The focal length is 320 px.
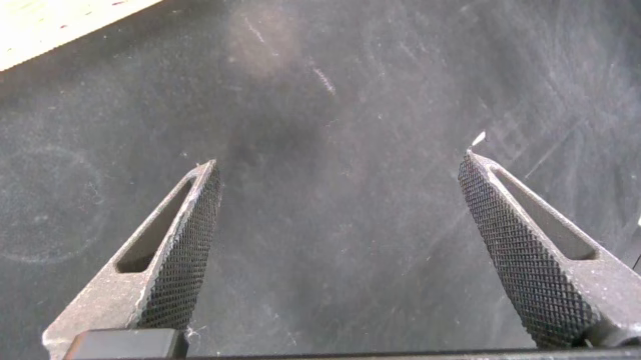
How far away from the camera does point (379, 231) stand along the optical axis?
26.6 cm

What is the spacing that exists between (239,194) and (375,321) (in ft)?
0.469

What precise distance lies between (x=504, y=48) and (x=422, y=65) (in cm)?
11.5

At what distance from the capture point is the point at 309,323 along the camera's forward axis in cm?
23.6

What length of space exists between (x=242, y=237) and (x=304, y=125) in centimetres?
10.0

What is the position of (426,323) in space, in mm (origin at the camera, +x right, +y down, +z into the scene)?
(92, 119, 265)

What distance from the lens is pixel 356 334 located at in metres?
0.244

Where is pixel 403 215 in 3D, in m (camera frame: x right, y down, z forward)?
(0.075, 0.031, 0.275)

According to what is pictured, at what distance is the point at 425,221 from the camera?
281 mm

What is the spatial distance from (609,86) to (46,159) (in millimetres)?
574

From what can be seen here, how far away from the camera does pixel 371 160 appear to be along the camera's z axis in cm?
27.5

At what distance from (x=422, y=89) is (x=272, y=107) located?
0.474 feet

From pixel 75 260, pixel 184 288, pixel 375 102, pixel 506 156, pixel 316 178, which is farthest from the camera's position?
pixel 506 156

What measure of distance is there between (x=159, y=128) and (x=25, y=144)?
80 millimetres

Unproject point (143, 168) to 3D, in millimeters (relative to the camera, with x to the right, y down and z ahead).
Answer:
(-118, -7, 222)

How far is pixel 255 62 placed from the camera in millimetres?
259

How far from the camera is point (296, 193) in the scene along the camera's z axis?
9.89 inches

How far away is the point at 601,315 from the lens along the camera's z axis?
0.065 metres

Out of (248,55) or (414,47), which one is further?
(414,47)

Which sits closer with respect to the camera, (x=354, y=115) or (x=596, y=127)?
(x=354, y=115)

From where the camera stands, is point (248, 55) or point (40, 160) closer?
point (40, 160)

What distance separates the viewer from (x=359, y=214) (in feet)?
0.863

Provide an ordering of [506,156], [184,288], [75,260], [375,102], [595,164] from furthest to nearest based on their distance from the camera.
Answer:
[595,164], [506,156], [375,102], [75,260], [184,288]
